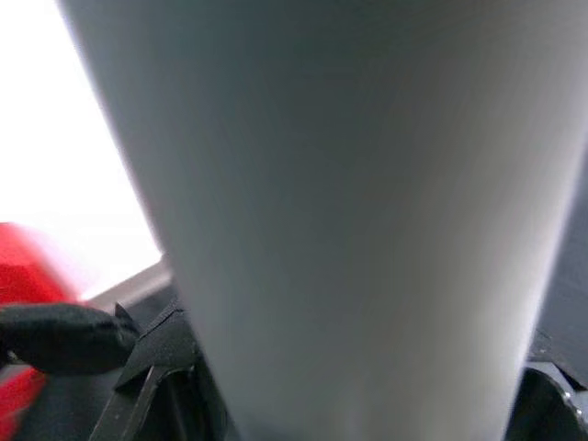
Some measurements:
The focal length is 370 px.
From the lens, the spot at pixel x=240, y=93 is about 40 mm away.
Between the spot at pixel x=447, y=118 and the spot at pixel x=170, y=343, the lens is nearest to the spot at pixel x=447, y=118.
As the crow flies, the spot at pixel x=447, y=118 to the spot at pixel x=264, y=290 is 31 mm.
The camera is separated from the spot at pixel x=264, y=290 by 51 mm.
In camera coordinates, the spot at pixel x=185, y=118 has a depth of 42 mm.
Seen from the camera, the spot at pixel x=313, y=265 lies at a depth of 47 mm.
